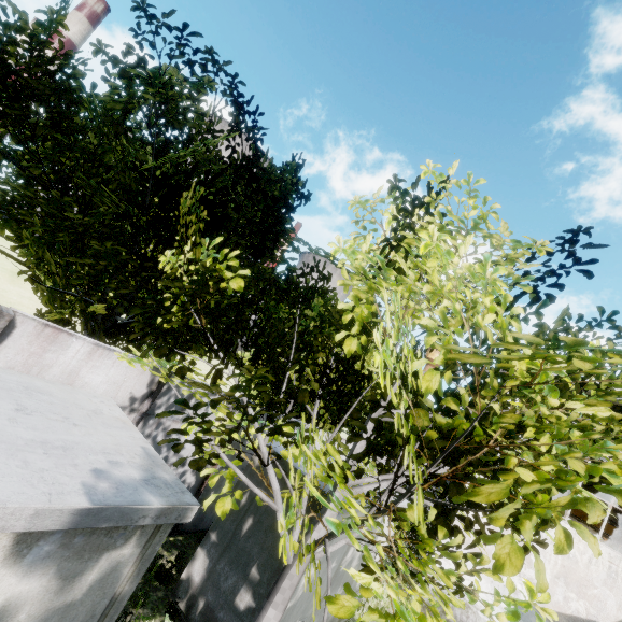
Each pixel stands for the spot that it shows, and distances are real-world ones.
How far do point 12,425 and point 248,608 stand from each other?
5.43m

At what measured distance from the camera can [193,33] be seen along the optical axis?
582 centimetres

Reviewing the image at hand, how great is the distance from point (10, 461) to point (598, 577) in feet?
51.4

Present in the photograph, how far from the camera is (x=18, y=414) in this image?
3013 millimetres

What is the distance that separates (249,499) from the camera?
682 cm

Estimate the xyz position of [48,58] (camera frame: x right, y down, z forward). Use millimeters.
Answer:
(-4866, -4692, 6558)

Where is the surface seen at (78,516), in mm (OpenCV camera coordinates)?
(-1608, 1420, 2392)

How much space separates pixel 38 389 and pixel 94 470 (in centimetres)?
146

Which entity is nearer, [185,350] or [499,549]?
[499,549]

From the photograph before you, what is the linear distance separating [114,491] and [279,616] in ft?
9.46

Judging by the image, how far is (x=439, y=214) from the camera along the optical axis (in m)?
3.85

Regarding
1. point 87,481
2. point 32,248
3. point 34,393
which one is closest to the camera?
point 87,481

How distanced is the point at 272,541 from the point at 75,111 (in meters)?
8.93

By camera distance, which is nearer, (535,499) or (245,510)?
(535,499)

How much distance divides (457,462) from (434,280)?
6.29 feet

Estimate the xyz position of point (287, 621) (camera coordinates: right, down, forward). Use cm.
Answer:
(-40, 556, 609)

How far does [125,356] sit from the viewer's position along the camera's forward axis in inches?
145

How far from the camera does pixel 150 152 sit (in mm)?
9407

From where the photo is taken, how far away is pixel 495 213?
162 inches

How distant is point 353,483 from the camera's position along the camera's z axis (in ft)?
15.2

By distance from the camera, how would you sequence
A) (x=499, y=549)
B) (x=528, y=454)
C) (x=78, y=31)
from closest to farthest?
1. (x=499, y=549)
2. (x=528, y=454)
3. (x=78, y=31)

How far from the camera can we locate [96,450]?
3.17 meters

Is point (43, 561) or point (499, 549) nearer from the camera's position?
point (499, 549)
